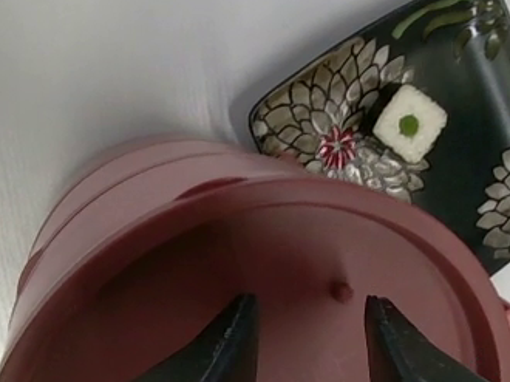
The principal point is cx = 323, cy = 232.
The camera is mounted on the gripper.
what's the x/y/z offset of the small white square from the fingertips in cm? camera axes: x right, y down, z forward
=> (5.7, -9.0, 22.6)
